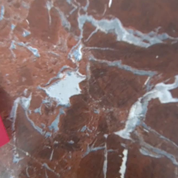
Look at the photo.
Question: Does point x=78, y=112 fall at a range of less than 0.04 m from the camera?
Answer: nope

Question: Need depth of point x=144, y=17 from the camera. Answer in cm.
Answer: 10 cm

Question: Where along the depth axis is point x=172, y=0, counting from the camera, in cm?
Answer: 10 cm

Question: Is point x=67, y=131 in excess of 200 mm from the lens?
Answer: nope

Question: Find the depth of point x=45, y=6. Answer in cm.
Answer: 10 cm

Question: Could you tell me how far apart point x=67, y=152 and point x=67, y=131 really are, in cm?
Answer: 1 cm

